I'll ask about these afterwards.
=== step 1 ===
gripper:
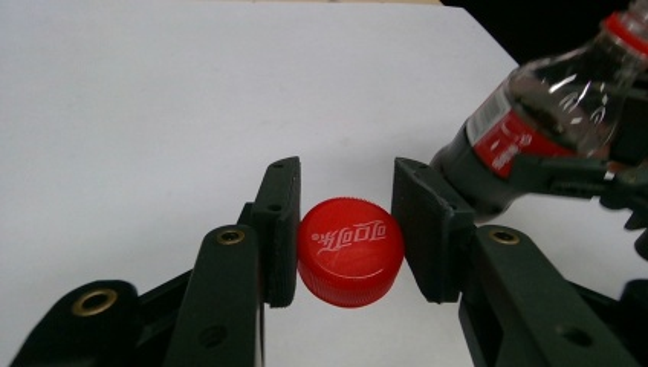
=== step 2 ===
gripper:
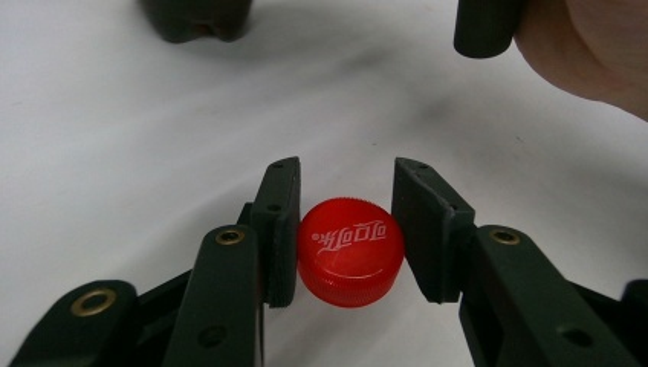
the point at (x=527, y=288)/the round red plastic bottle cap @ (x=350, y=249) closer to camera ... The point at (x=527, y=288)
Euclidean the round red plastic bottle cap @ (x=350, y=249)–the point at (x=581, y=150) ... 192 millimetres
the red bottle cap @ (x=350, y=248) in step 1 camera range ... 91 millimetres
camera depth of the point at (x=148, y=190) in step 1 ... 229 millimetres
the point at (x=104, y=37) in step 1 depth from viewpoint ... 287 millimetres
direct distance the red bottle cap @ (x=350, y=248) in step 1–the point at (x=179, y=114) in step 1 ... 232 millimetres
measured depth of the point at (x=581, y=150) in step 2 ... 200 millimetres
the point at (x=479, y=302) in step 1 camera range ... 74 millimetres
